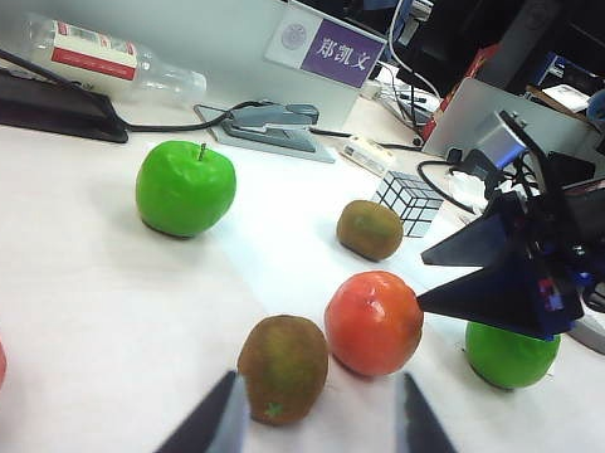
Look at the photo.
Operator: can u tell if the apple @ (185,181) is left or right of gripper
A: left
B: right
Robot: A
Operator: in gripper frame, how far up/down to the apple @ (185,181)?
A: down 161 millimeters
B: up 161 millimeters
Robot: A
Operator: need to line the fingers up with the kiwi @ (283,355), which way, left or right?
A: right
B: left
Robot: B
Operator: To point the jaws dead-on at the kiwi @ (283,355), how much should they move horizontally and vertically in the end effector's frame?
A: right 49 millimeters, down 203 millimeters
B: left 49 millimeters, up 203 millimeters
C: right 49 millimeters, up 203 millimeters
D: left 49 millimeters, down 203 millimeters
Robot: D
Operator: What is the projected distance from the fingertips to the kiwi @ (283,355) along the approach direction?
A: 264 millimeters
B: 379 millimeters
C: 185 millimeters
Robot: C
